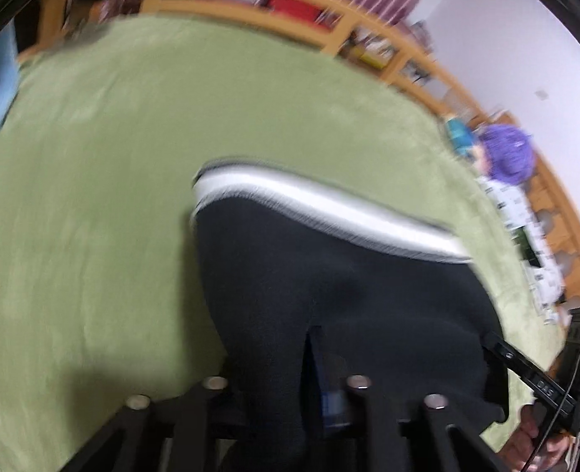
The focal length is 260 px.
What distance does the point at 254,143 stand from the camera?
13.00 inches

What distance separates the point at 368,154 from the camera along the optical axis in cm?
45.2

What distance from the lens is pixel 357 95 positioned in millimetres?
649

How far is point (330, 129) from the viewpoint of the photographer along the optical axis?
44.6cm

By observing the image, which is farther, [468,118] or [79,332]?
[468,118]

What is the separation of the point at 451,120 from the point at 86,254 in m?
1.352

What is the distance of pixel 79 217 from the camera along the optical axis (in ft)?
0.588

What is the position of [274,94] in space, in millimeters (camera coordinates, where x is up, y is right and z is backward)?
(277, -29, -445)

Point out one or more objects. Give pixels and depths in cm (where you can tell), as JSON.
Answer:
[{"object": "purple plush toy", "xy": [506, 154]}, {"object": "green blanket", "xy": [81, 229], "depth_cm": 17.5}]

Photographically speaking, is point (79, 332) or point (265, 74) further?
point (265, 74)

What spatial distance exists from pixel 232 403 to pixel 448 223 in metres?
0.531

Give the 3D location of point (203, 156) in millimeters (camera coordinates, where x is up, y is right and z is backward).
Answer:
(96, -100, -280)

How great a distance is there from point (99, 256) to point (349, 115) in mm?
547

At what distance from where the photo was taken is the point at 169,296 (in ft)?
0.593

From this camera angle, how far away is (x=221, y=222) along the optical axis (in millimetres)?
165

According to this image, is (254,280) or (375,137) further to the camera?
(375,137)

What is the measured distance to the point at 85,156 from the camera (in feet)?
0.705

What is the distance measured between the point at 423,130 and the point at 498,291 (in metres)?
0.628
